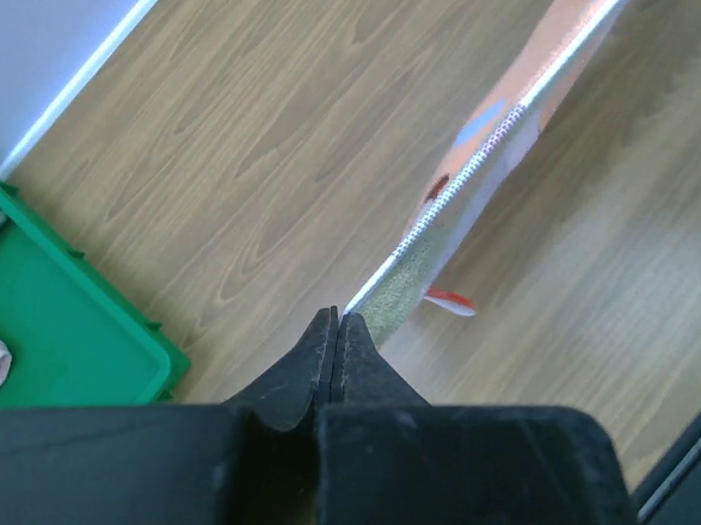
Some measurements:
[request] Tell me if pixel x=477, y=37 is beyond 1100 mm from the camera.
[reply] nope
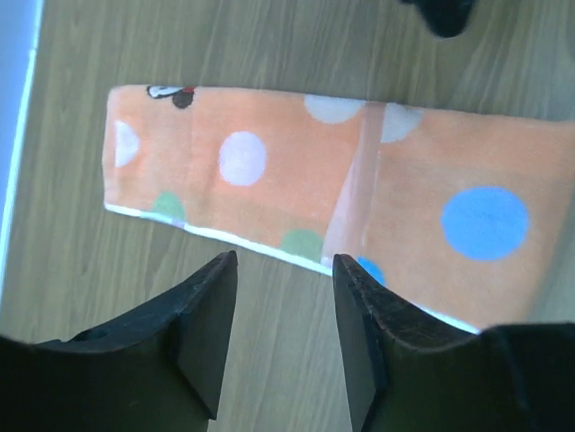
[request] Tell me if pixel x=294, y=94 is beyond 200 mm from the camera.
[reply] yep
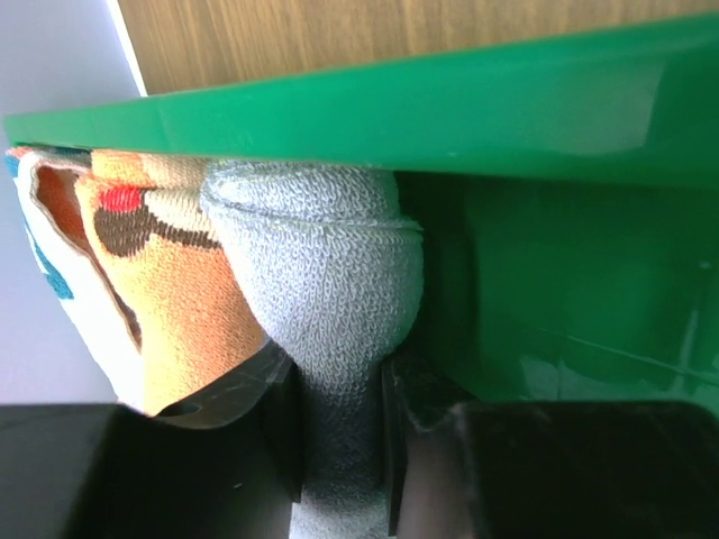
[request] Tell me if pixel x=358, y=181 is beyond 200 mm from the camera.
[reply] nope
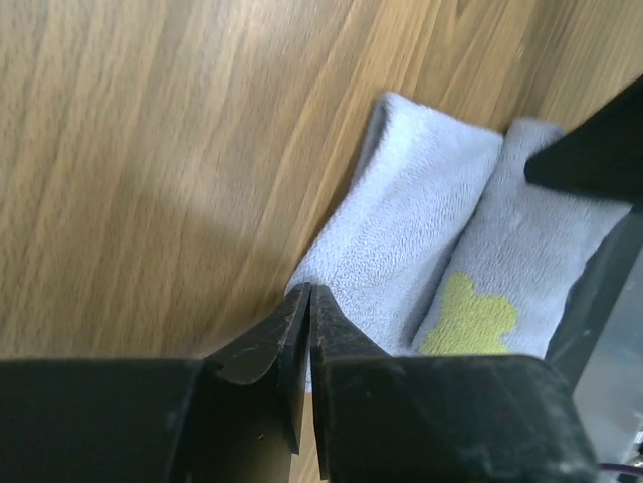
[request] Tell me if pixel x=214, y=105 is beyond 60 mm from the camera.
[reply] yep
